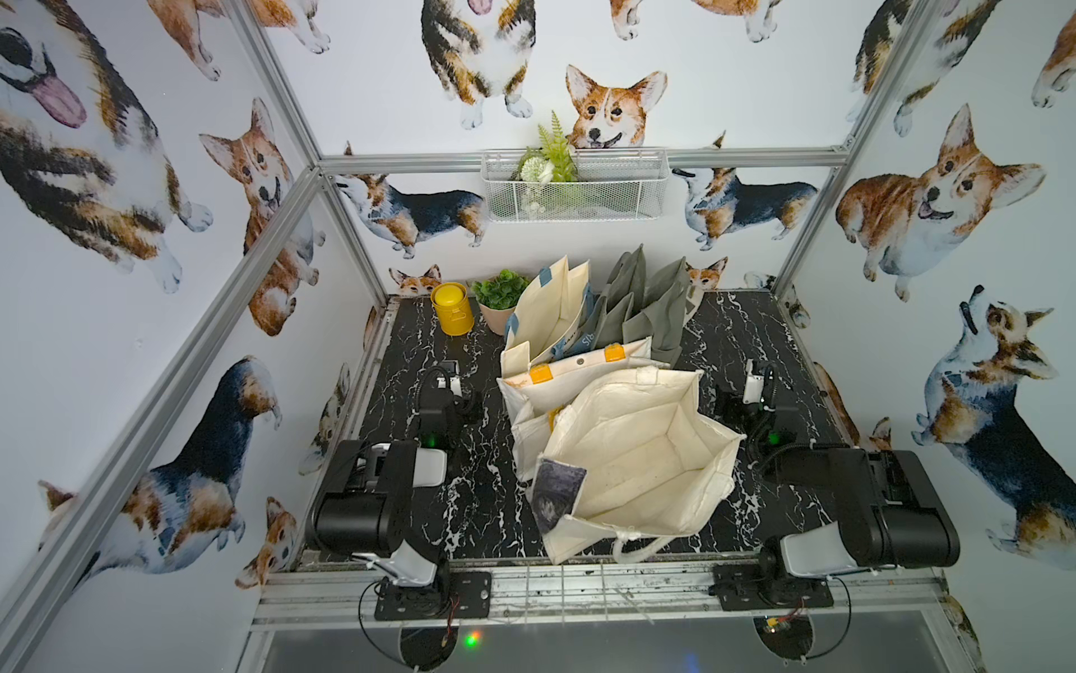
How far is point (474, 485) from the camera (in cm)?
88.6
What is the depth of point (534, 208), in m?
0.91
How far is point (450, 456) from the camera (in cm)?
72.5
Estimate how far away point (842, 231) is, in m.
1.01
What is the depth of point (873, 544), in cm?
44.3
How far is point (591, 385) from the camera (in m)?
0.72
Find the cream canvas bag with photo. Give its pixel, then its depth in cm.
(637, 461), 91.0 cm
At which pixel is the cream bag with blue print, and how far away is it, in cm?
(554, 309), 109.4 cm
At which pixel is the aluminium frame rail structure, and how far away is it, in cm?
(616, 594), 76.5 cm
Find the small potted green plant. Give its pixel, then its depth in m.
(497, 295), 1.046 m
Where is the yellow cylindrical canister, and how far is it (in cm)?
(450, 299), 107.0 cm
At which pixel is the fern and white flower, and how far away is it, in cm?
(557, 162), 83.6 cm
